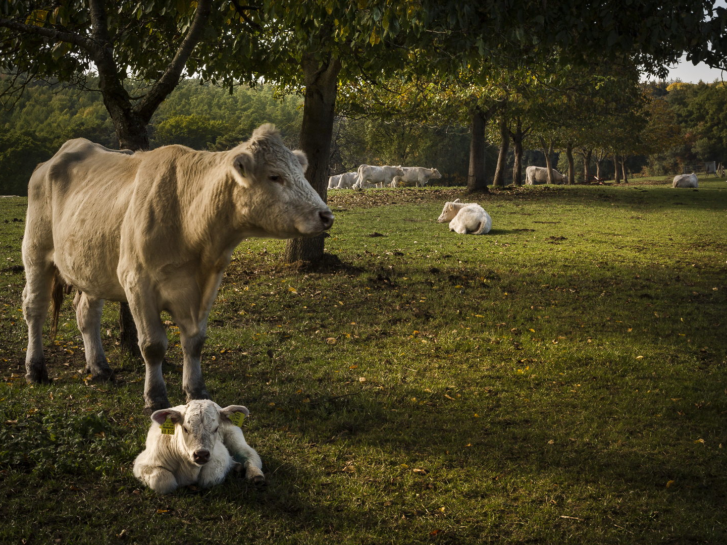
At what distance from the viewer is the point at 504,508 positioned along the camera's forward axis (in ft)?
13.7

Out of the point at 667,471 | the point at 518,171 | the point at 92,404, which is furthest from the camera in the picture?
the point at 518,171

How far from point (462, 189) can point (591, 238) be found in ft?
48.2

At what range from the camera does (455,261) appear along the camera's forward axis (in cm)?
1339

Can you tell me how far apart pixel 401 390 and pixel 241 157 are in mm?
3239

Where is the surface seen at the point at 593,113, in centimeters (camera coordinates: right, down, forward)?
(1083, -749, 2689)

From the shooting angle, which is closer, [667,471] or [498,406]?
[667,471]

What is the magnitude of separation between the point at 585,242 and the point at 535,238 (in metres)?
1.39

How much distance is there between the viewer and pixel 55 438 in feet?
14.9

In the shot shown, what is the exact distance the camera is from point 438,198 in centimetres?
2818

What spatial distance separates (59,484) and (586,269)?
37.0 feet

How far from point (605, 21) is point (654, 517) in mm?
5362

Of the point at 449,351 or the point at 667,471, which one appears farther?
the point at 449,351

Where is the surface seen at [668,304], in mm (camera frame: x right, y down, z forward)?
(5283, 547, 9923)

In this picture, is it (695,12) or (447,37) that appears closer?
(695,12)

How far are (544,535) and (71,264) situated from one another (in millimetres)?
4864

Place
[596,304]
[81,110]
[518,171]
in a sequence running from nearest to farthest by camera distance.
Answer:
[596,304]
[518,171]
[81,110]

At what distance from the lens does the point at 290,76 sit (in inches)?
468

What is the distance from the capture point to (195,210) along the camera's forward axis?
4.95 meters

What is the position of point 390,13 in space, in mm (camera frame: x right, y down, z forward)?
(324, -3111, 6864)

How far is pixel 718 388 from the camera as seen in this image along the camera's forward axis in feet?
21.0

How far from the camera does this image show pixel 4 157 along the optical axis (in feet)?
148

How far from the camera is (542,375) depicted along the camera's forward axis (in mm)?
6812
